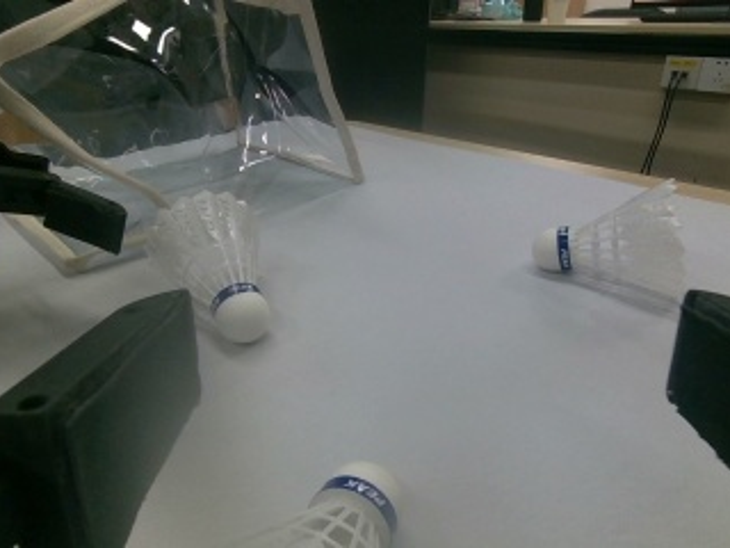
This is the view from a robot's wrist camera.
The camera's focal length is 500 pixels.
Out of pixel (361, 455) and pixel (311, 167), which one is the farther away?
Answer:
Pixel (311, 167)
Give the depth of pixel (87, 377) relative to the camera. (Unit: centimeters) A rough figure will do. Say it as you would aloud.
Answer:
Six centimetres
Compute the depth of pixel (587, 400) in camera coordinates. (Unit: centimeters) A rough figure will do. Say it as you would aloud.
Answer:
Twenty centimetres
